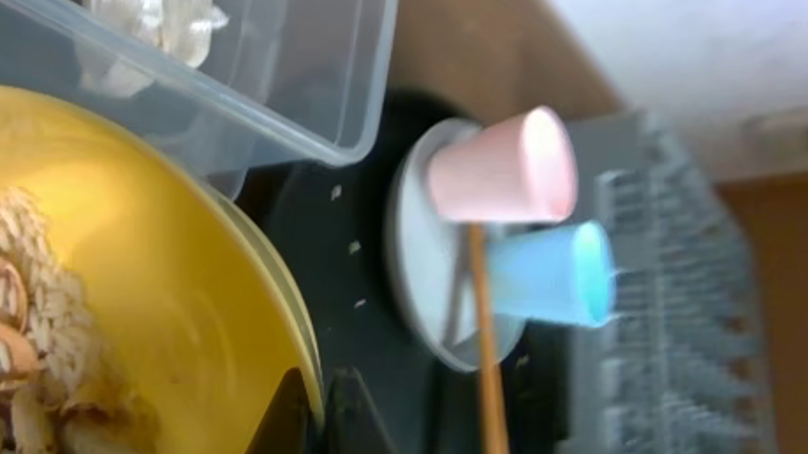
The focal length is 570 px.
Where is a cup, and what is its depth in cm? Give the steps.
Location: (499, 175)
Endpoints: (435, 207), (572, 155)
Size in pixels = √((572 - 435)² + (207 - 155)²) = 147 px
Real size ≈ 10.2 cm
Depth = focal length × real size / size in pixels = 570 × 10.2 / 147 = 39.6 cm
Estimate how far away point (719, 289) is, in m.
0.746
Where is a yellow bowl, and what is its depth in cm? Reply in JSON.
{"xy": [194, 300], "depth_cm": 11.7}
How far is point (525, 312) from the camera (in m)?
0.435
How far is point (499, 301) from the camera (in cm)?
44.6
